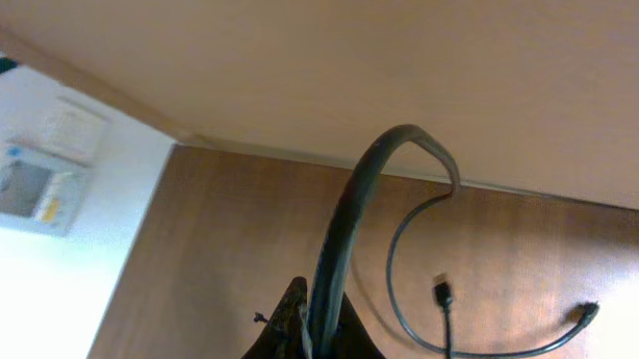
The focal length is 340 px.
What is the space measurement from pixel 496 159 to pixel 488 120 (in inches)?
3.47

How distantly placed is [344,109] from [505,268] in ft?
0.88

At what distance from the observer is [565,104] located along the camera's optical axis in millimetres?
218

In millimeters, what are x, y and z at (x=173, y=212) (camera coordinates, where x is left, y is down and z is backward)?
(291, 66, -669)

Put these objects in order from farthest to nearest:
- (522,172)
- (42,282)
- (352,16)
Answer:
(42,282)
(522,172)
(352,16)

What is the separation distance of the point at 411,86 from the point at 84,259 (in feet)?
2.14

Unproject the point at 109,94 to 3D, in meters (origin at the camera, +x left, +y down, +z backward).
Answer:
(0.357, -0.145, -0.566)

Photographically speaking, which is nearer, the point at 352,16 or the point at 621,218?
the point at 352,16

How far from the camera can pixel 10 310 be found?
0.53 m

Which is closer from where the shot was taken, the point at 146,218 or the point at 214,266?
the point at 214,266

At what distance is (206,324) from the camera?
0.55m

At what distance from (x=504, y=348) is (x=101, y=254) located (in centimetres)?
67.5

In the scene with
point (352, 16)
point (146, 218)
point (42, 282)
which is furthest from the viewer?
point (146, 218)

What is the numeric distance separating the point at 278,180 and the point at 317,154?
10.6 centimetres

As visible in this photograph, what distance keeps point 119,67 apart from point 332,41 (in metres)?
0.32

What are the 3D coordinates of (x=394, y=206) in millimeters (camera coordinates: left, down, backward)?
(-107, 38, -481)

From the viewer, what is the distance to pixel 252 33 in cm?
24.8

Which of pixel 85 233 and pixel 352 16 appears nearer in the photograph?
pixel 352 16

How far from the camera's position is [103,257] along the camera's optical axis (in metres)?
0.64

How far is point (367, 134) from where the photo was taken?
0.37 metres

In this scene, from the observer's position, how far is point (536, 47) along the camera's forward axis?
177mm

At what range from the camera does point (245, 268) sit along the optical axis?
0.55 m

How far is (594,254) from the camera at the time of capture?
1.201 ft
